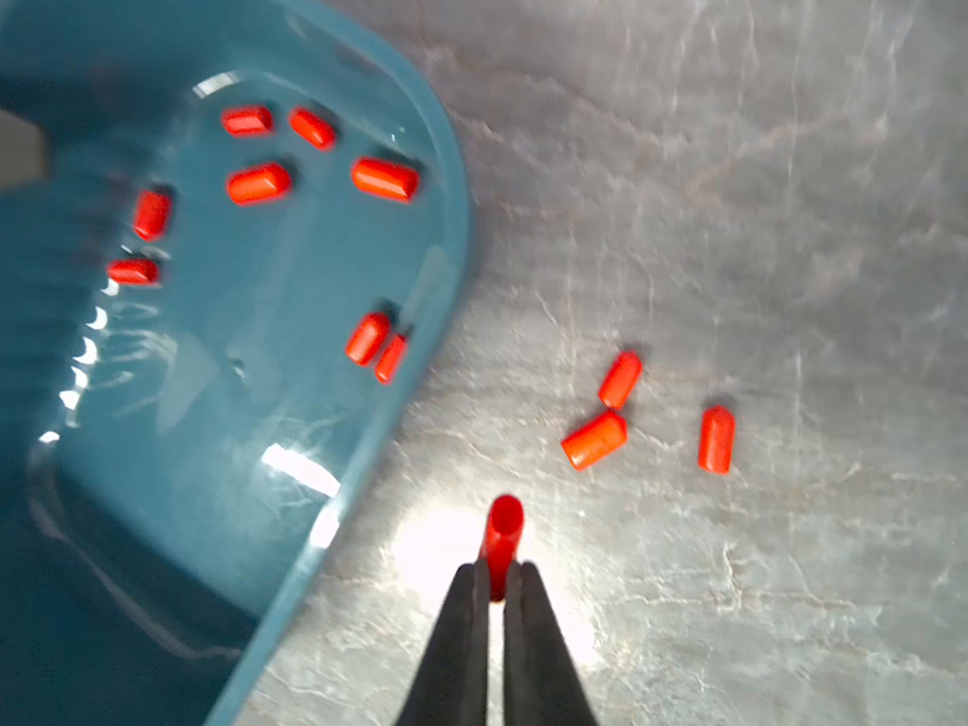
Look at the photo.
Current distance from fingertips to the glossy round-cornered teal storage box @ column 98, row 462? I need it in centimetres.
21.1 centimetres
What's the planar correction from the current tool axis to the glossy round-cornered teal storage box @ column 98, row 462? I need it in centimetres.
left by 17.3 centimetres, then down by 6.2 centimetres
